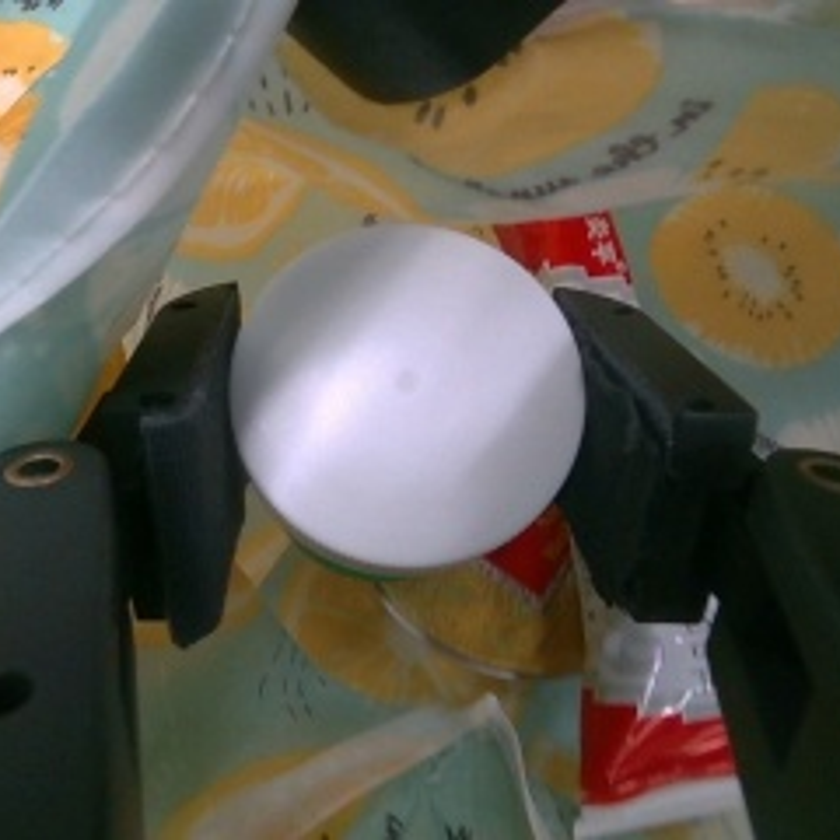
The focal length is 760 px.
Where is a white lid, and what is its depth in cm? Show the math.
Position in the image: (404, 397)
Edges: (232, 397), (582, 397)
Apparent size = 582 - 232 = 350 px
Real size ≈ 3.9 cm
Depth = focal length · real size / apparent size = 760 · 3.9 / 350 = 8.5 cm
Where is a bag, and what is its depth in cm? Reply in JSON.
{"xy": [810, 264], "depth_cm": 18.2}
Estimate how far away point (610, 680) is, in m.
0.11
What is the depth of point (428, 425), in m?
0.08
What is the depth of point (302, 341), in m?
0.08
